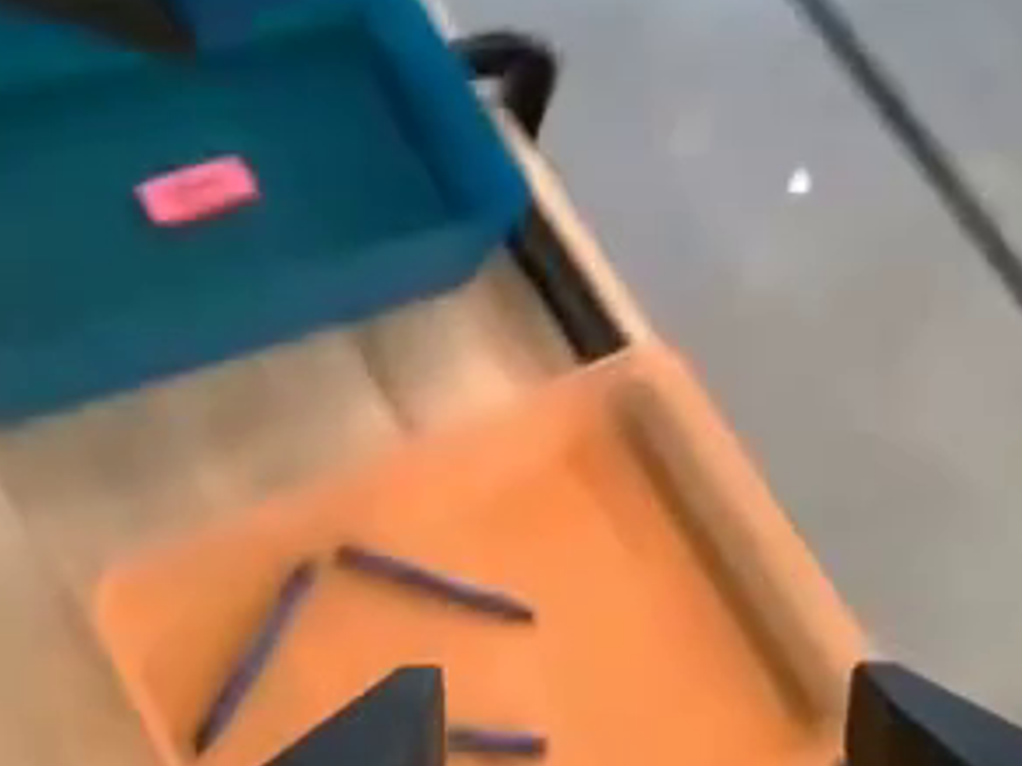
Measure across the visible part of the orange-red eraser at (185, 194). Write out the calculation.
True size: about 5.2 cm
Edges: (144, 206), (252, 177)
Size in pixels = sqrt((252 - 144)^2 + (206 - 177)^2) = 112 px
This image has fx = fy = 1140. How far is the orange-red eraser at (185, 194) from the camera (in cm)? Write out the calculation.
Depth = focal length * true size / size in pixels = 1140 * 5.2 / 112 = 52.9 cm
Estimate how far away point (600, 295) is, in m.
0.562
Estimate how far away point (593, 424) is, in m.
0.544
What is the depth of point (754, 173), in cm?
198.2
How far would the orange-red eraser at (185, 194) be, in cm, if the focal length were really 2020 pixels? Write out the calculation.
Depth = focal length * true size / size in pixels = 2020 * 5.2 / 112 = 93.8 cm
